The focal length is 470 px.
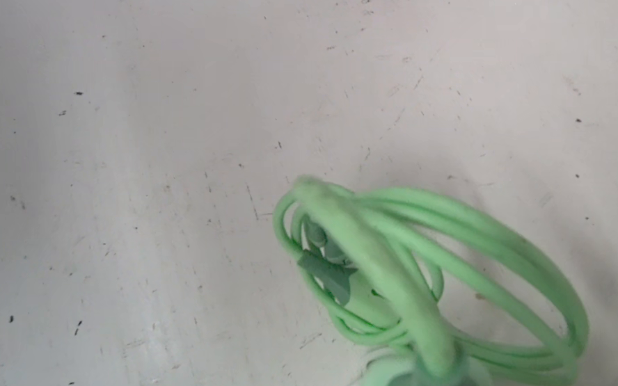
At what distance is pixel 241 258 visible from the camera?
8.09 inches

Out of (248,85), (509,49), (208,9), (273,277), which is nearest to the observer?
(273,277)

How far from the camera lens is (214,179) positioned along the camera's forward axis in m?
0.225

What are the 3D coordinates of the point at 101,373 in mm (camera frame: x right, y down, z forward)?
(-74, 64, 199)

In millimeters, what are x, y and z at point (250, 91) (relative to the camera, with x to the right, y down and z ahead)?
(-25, -46, 242)

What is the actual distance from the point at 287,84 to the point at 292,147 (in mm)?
34

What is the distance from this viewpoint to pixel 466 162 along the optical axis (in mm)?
199

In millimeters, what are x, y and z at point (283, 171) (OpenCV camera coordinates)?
(-9, -9, 219)

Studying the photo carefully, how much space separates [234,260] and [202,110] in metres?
0.076

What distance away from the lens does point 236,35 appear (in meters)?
0.261

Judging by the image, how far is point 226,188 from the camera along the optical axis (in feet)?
0.728

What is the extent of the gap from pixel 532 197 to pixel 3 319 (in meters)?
0.218

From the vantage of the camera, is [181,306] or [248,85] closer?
[181,306]

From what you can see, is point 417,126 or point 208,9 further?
point 208,9

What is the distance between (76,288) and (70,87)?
0.330 feet

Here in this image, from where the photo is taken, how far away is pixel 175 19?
0.274 metres

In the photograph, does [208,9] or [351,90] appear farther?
[208,9]

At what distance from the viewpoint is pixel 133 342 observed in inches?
7.92

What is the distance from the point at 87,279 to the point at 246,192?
7.0 centimetres

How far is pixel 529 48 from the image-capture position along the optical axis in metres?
0.217

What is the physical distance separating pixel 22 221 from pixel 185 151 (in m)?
0.071

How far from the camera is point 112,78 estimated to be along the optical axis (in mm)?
265

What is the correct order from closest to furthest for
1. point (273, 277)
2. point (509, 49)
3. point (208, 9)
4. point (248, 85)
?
1. point (273, 277)
2. point (509, 49)
3. point (248, 85)
4. point (208, 9)
